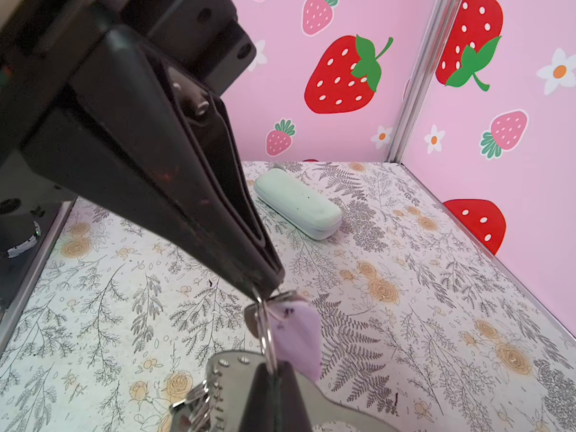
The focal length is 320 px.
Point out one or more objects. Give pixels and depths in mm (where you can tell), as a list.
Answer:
- pale grey-green oblong case (298, 203): 546 mm
- keyring (267, 338)

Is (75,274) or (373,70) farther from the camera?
(373,70)

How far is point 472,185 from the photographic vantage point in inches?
25.91

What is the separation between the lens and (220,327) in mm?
393

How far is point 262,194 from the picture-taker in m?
0.597

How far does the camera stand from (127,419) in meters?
0.305

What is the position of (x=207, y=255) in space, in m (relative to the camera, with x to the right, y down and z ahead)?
(-0.025, 0.011, 0.097)

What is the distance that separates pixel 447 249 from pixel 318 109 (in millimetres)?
402

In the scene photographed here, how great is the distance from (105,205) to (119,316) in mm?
349

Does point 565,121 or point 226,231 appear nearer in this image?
point 226,231

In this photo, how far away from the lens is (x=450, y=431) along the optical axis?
34.7 cm

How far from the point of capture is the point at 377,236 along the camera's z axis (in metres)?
0.580

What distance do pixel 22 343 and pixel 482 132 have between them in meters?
0.786

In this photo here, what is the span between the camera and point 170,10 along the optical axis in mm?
97

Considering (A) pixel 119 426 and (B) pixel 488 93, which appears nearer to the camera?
(A) pixel 119 426

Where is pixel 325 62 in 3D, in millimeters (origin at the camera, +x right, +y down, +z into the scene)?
(82, -322, 699)

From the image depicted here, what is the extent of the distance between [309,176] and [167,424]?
50.7 cm

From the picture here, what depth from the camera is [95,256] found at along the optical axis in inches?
17.49
